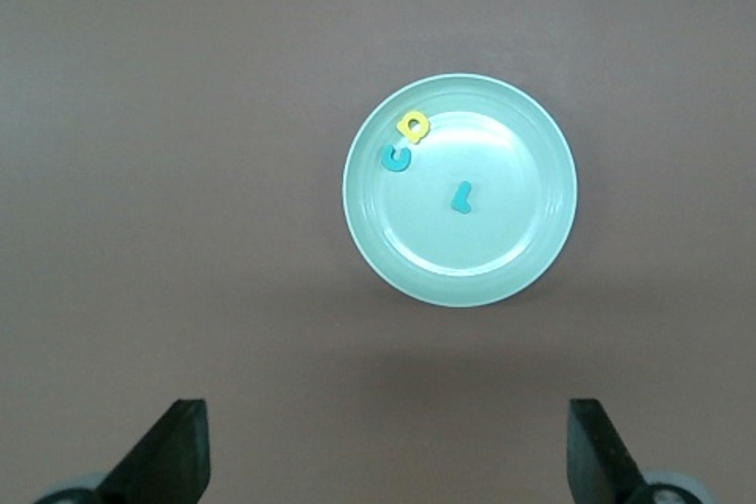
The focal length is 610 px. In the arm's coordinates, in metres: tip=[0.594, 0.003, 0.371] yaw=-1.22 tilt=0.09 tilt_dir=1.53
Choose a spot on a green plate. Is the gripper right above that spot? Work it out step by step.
Green plate: at (533, 254)
Where the gripper would land: (455, 229)
Gap right in the picture ~ 0.066 m
Gap up in the picture ~ -0.021 m
Picture right, in the arm's axes = (cos(yaw), sin(yaw)) = (cos(-1.22), sin(-1.22)) = (0.344, -0.939)
Picture up, in the arm's axes = (-sin(yaw), cos(yaw)) = (0.939, 0.344)
Move = gap right * picture right + gap up * picture up = 0.066 * (0.344, -0.939) + (-0.021) * (0.939, 0.344) = (0.003, -0.069) m
Target = tip + move = (0.594, 0.003) + (0.003, -0.069) = (0.597, -0.066) m
Length of the move = sqrt(0.003**2 + (-0.069)**2) = 0.069 m
Lined up (within 0.02 m)? 0.069 >= 0.02, so no
